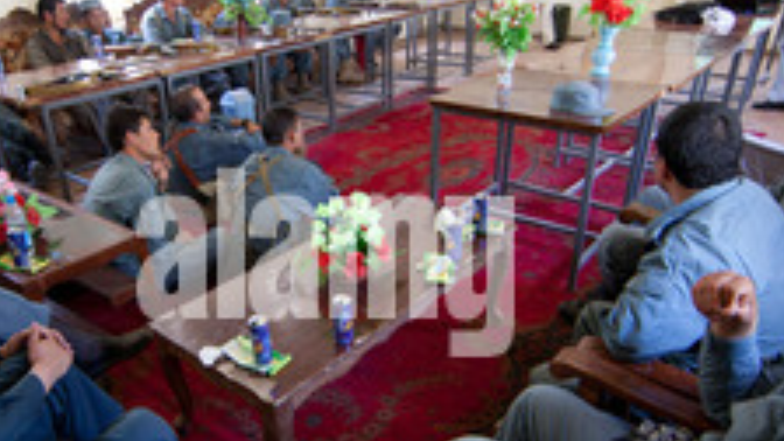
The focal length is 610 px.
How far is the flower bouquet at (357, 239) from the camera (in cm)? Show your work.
Edges: (358, 191), (358, 277)
Physical size ~ 28.2 cm
Size in the image = 277 - 191 = 86 px
Depth = focal length * physical size / size in the image = 610 * 28.2 / 86 = 200.0 cm
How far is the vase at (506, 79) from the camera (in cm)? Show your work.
Edges: (508, 52), (502, 99)
Physical size ~ 26.0 cm
Size in the image = sqrt((508 - 502)**2 + (99 - 52)**2) = 47 px
Depth = focal length * physical size / size in the image = 610 * 26.0 / 47 = 337.4 cm
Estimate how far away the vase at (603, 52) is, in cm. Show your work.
Edges: (608, 25), (599, 80)
Physical size ~ 30.2 cm
Size in the image = sqrt((608 - 599)**2 + (80 - 25)**2) = 56 px
Depth = focal length * physical size / size in the image = 610 * 30.2 / 56 = 329.0 cm
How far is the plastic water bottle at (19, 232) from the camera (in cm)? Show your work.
Edges: (14, 195), (25, 270)
Physical size ~ 30.3 cm
Size in the image = sqrt((25 - 14)**2 + (270 - 195)**2) = 76 px
Depth = focal length * physical size / size in the image = 610 * 30.3 / 76 = 243.2 cm
